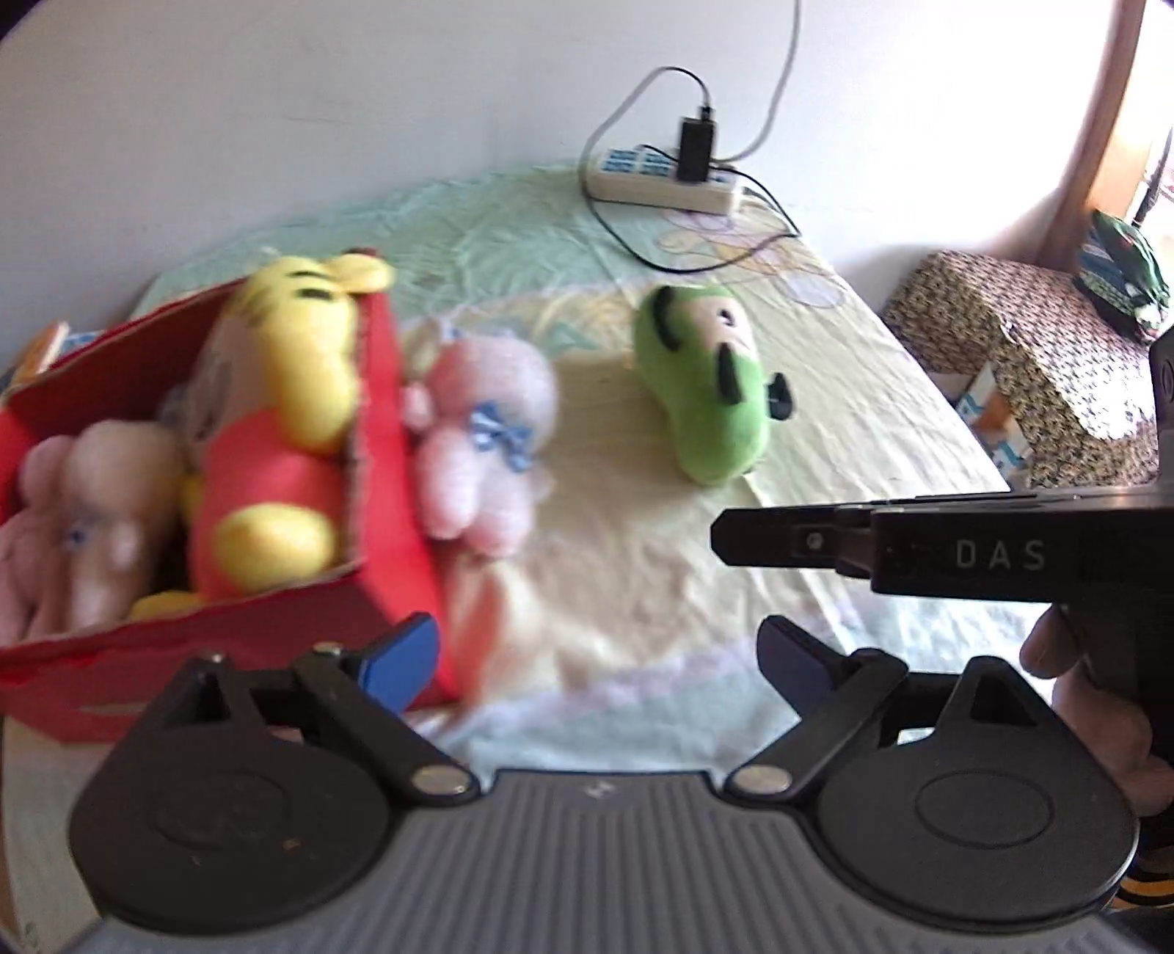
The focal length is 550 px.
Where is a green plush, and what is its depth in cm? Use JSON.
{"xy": [709, 382], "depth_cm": 28.7}
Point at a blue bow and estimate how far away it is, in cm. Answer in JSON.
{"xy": [478, 434], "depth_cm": 27.1}
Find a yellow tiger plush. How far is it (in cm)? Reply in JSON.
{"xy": [294, 382], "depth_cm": 16.4}
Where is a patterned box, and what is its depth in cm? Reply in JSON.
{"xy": [1021, 346], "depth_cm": 66.4}
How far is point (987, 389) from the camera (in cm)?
89.2
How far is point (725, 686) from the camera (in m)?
0.25
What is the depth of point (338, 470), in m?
0.17
